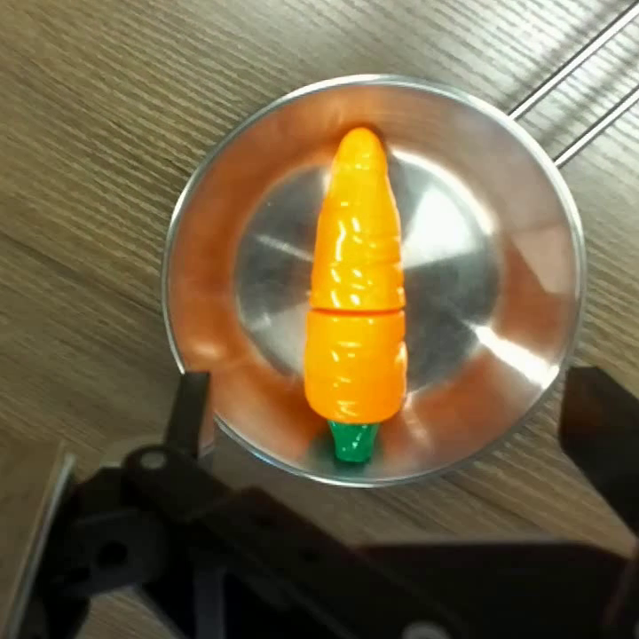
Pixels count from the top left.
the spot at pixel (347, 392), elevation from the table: 4 centimetres.
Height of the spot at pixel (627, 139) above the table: 0 centimetres.
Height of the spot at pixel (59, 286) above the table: 0 centimetres.
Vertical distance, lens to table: 24 centimetres.
